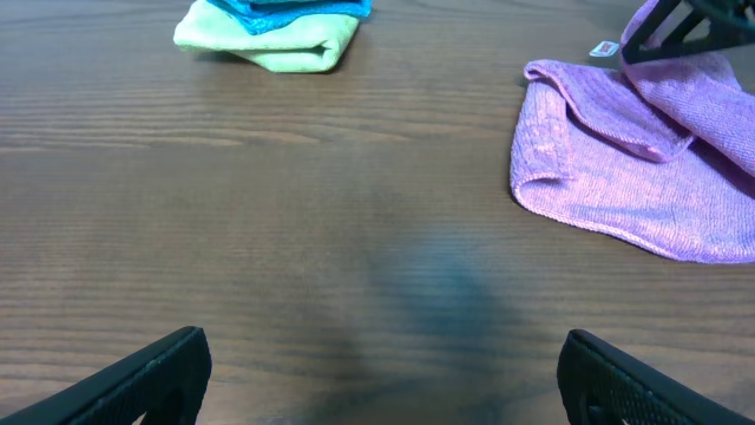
[INFO] distance from fingertips to the purple cloth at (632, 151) (centimetres): 28.5
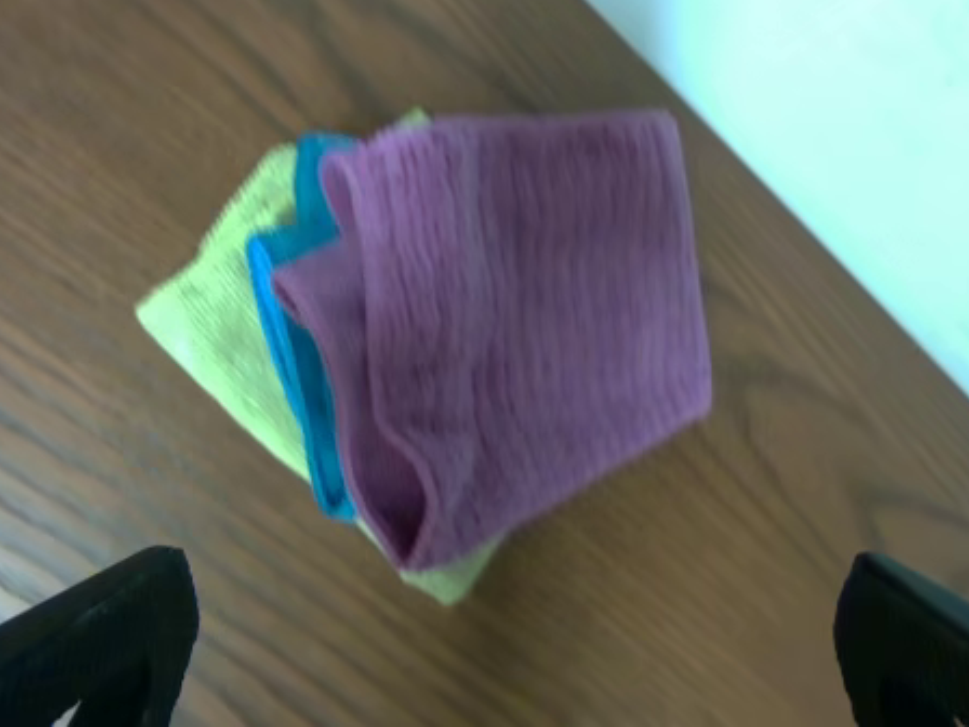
[INFO] distance from fingertips to the purple cloth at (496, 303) (centimetres): 13.5
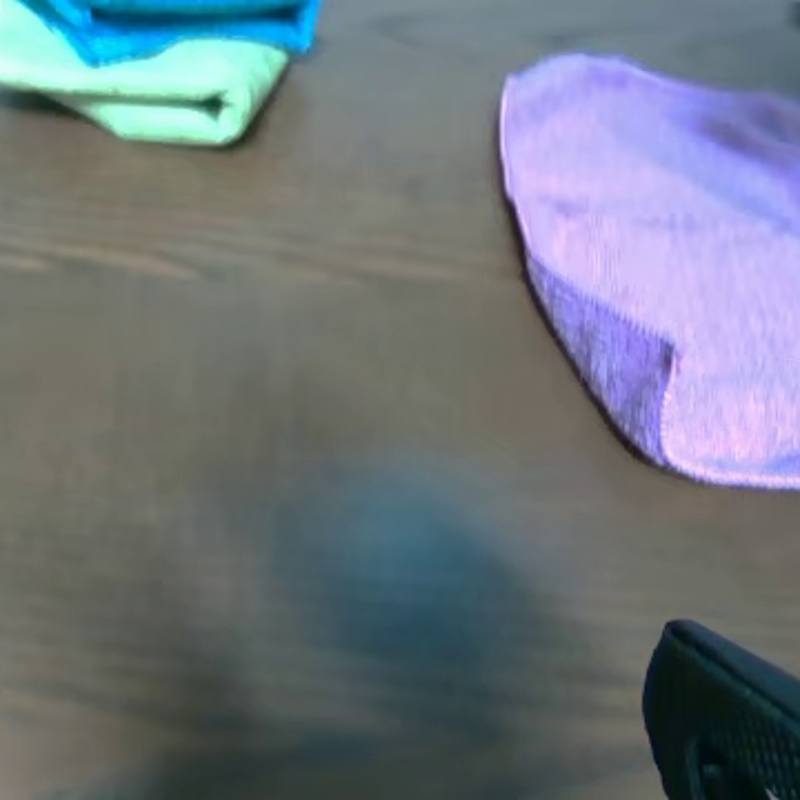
[INFO] distance from fingertips to the purple cloth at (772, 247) (centimetres): 35.8
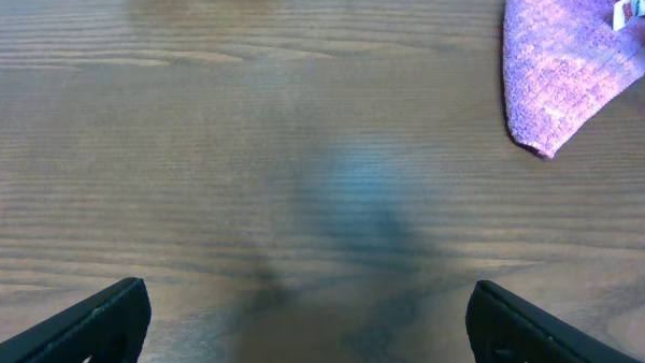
[INFO] distance from fingertips to the purple cloth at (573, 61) (centimetres): 29.8
